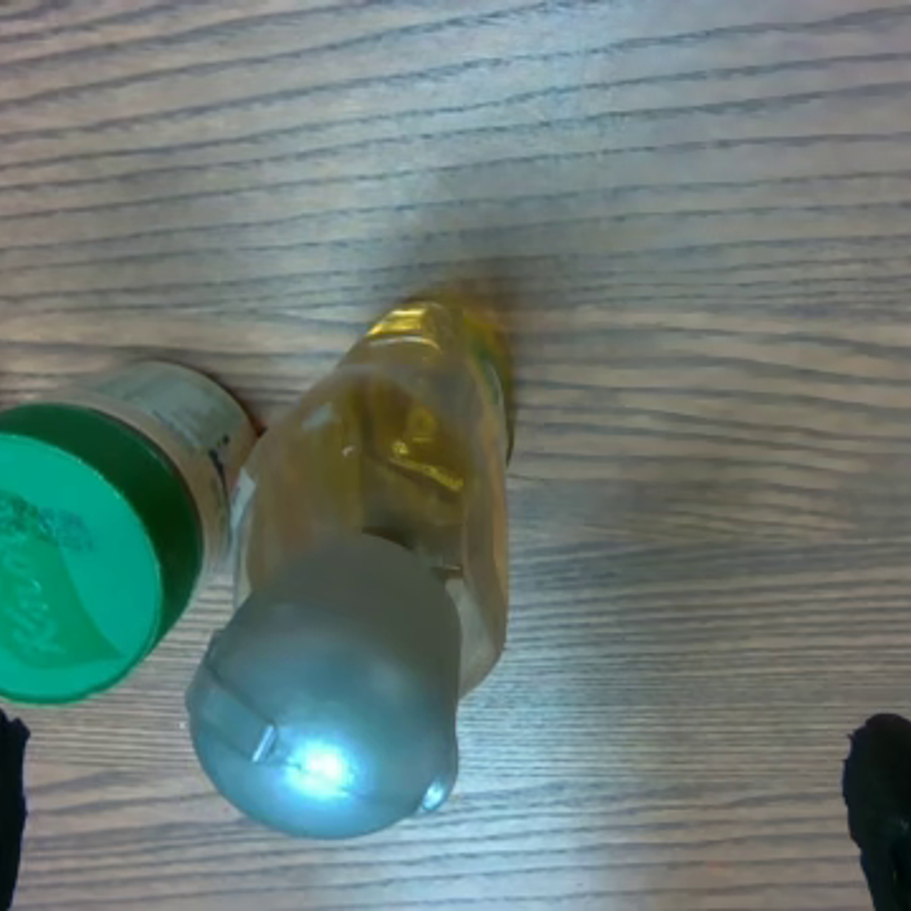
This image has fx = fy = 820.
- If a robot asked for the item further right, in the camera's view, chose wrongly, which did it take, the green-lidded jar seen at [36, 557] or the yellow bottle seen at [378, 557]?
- the green-lidded jar
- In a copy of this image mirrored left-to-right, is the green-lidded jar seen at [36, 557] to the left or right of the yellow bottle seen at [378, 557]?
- right
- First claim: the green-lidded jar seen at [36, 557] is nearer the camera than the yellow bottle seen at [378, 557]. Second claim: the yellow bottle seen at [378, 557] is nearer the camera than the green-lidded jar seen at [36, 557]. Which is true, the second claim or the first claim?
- the second claim
